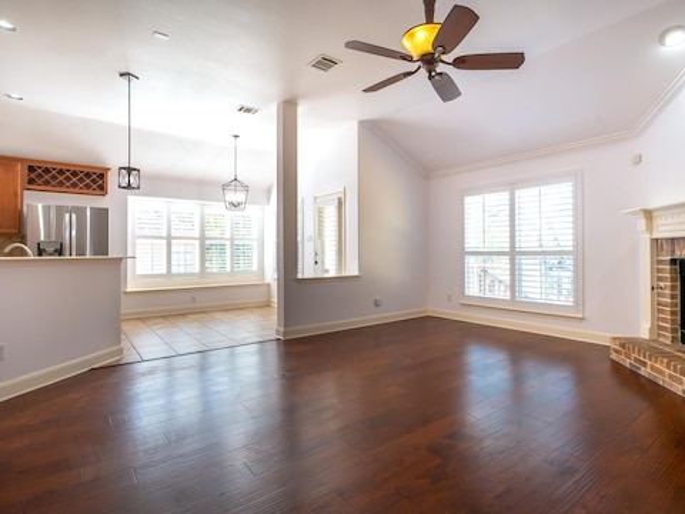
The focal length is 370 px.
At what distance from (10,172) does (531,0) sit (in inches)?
279

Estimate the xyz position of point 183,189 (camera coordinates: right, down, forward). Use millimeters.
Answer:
(-3088, -1337, 7651)

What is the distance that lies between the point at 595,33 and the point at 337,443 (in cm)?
402

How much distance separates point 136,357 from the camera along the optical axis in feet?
14.2

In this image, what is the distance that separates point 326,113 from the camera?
17.6 feet

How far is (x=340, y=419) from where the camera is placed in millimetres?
2580

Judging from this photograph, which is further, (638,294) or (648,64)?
(638,294)

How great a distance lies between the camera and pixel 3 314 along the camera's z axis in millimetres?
3202

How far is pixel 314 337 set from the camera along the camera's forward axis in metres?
5.07

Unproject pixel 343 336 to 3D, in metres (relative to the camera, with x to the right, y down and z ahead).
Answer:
(0.04, 1.09, 5.11)

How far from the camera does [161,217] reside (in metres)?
7.65

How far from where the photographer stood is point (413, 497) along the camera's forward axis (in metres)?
1.70

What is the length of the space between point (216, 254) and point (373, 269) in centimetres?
397

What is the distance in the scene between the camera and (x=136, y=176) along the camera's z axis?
4.92 metres

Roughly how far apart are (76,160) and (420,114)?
554cm

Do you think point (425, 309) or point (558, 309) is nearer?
point (558, 309)

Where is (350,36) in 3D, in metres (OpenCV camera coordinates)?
(0.09, -2.00, 3.37)

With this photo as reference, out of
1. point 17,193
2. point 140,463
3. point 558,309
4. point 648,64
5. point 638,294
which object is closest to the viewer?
point 140,463

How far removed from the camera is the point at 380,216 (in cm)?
595

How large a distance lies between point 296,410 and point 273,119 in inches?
168

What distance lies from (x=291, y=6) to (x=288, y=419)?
314 cm

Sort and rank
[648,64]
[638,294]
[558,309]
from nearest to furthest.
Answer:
[648,64] → [638,294] → [558,309]
